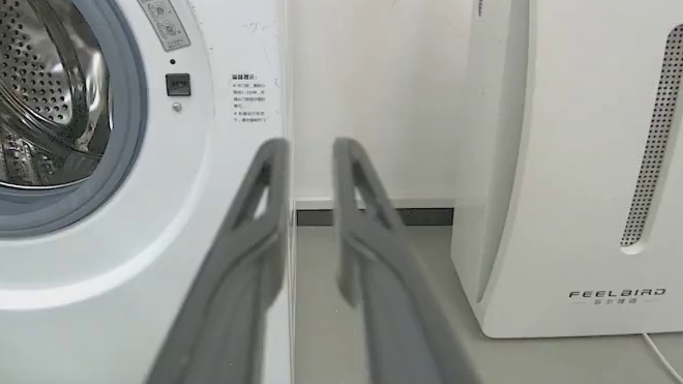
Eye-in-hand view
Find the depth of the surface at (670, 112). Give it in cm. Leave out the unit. 64.4
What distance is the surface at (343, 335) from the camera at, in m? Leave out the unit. 0.852
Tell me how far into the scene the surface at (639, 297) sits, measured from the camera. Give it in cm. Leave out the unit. 79.9
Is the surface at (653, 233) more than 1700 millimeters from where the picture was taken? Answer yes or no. no
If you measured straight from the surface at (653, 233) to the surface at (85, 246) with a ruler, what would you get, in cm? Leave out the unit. 72.4
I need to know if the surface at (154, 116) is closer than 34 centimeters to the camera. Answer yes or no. no
